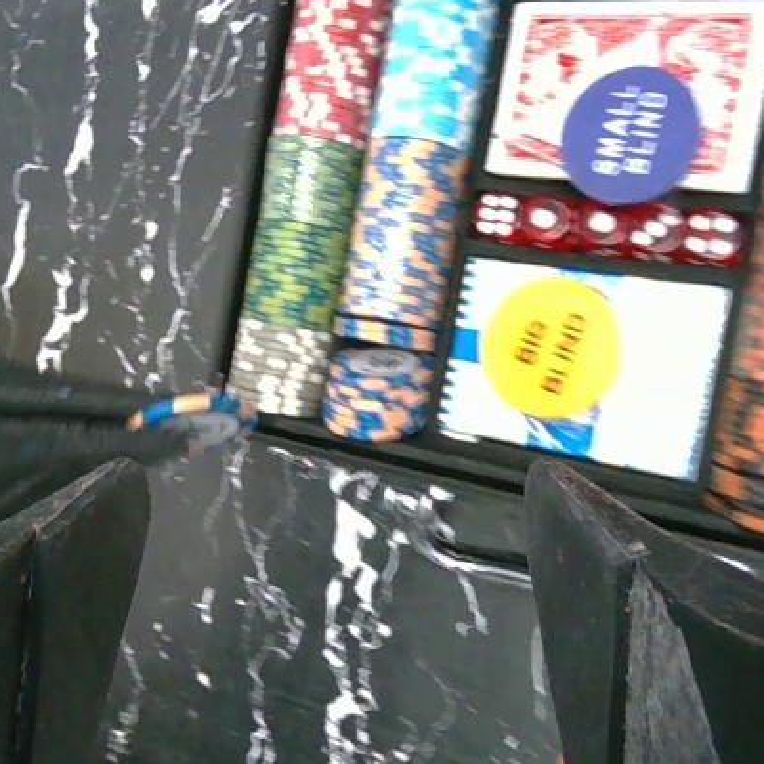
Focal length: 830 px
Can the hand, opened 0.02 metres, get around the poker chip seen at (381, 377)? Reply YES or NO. NO.
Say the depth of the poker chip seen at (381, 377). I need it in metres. Roughly 0.308 metres from the viewpoint.
